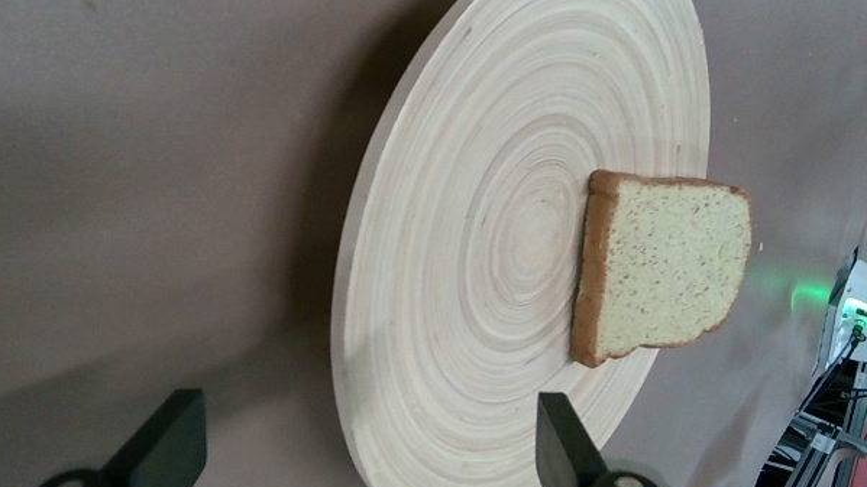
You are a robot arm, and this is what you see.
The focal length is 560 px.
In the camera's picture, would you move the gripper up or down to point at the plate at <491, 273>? up
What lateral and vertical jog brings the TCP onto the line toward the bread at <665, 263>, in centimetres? right: 16.7 centimeters; up: 0.2 centimeters
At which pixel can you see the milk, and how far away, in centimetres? not in view
